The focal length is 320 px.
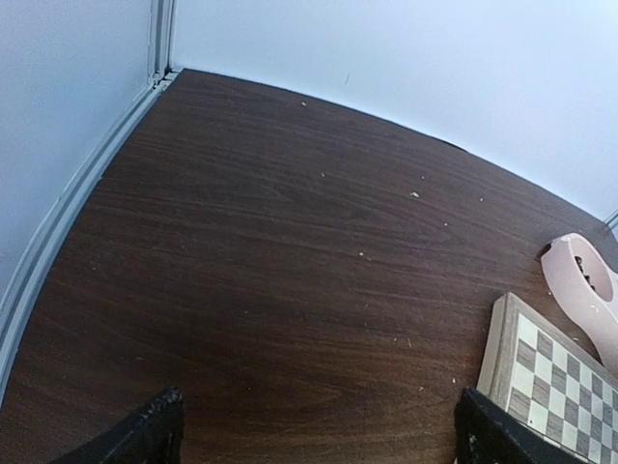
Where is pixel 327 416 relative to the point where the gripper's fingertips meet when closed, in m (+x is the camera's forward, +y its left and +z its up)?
(0.123, -0.006, -0.075)

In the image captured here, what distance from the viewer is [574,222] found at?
56.7 centimetres

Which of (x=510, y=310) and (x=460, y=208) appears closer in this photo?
(x=510, y=310)

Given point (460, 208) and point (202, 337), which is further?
point (460, 208)

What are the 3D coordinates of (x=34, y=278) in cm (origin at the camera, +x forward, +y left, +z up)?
(19.9, 23.6, -3.1)

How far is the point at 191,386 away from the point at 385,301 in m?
0.184

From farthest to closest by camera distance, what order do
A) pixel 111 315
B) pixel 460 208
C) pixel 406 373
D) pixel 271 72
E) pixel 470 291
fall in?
pixel 271 72
pixel 460 208
pixel 470 291
pixel 406 373
pixel 111 315

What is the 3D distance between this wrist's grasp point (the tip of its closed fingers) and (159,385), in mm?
156

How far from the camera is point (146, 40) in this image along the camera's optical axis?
0.385 meters

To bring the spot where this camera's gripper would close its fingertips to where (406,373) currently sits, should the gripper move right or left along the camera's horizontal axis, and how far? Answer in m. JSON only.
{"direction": "right", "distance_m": 0.074}

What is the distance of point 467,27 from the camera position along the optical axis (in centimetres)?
39.9

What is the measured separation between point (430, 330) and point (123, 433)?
10.94 inches

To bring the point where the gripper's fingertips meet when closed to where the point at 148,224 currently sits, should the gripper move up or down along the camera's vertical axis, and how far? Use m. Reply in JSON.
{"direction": "up", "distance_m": 0.068}

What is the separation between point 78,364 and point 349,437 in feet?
0.670

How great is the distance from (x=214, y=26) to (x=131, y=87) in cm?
15.8

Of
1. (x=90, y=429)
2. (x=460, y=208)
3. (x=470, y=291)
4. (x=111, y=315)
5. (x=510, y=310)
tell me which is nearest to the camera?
(x=90, y=429)

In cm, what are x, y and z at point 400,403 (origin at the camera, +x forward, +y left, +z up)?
(23.7, -6.7, -13.2)

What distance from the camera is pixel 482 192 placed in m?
0.475

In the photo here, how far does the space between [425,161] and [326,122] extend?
16.1cm

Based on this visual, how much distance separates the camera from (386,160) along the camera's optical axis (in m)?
0.433

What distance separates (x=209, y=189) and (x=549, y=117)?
631 millimetres

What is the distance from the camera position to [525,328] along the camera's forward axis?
0.296 m

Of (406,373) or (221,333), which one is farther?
(406,373)

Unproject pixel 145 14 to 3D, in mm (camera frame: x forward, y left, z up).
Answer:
(348, 251, 329)

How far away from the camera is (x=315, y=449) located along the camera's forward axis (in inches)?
7.83

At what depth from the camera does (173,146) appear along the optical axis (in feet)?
1.080

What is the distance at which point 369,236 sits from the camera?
1.102ft
